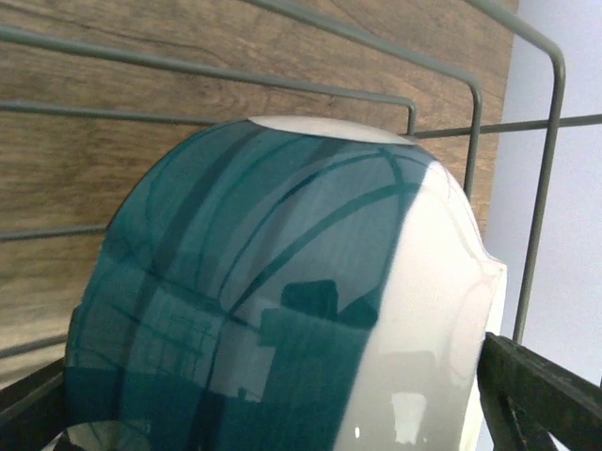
Distance (the point at (563, 41), the point at (129, 48)) (cm): 33.9
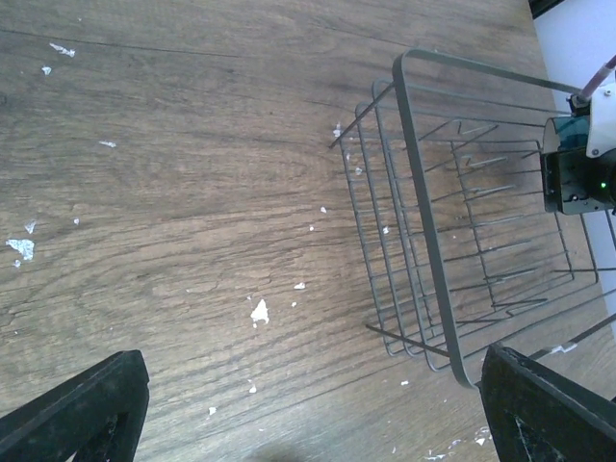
Distance (the point at (91, 62), the point at (357, 356)) (cm): 31.7
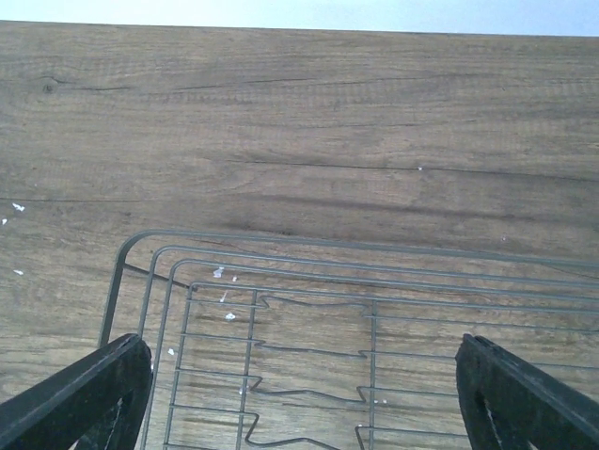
Distance (the point at (39, 392), the point at (397, 157)) (cm): 36.3
